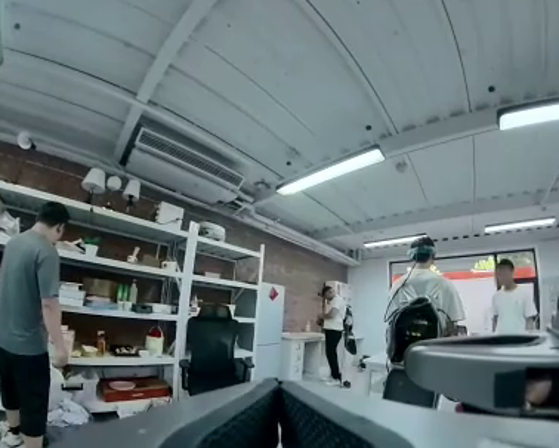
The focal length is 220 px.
Question: I need to know which of the surface at <315, 191> and the surface at <144, 130> is farther from the camera. Reply in plain English.
Answer: Probably the surface at <315, 191>.

Question: What's the depth to the surface at <432, 102>? Reply in plain English.
Answer: I'd estimate 1.64 m.

Question: How far is the surface at <213, 277> to the surface at <394, 158>? Reply in plain English.
Answer: Close to 2.37 m.

Question: Compare the surface at <454, 198> with the surface at <394, 158>: which one is closer to the camera? Reply in plain English.
Answer: Pretty sure it's the surface at <394, 158>.

